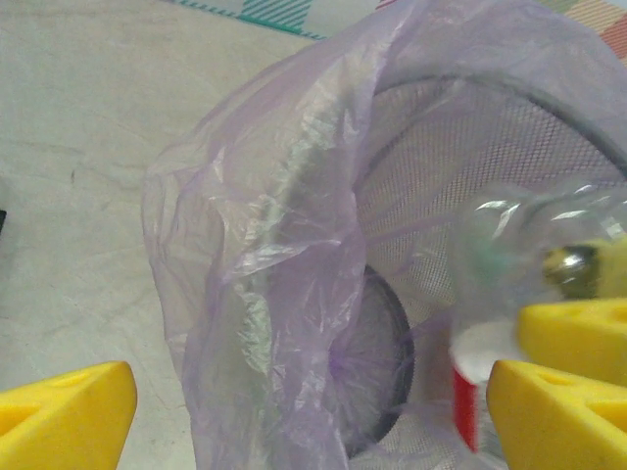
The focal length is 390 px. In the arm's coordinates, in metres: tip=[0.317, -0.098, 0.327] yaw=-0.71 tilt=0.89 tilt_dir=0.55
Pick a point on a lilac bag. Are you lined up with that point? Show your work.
Lilac bag: at (299, 215)
Going straight down, the gripper lands at: (279, 383)
Gap right in the image ≈ 0.002 m
Gap up in the image ≈ 0.051 m
Image right, in the arm's axes = (cos(yaw), sin(yaw)) = (cos(-0.71), sin(-0.71)) = (0.758, -0.652)
Image up, in the arm's axes = (-sin(yaw), cos(yaw)) = (0.652, 0.758)
Move = gap right * image right + gap up * image up = 0.002 * (0.758, -0.652) + 0.051 * (0.652, 0.758) = (0.035, 0.037) m
New position = tip + move = (0.317, -0.098) + (0.035, 0.037) = (0.352, -0.061) m
Distance to move = sqrt(0.035^2 + 0.037^2) = 0.051 m
Lined up (within 0.02 m)? 0.051 >= 0.02, so no
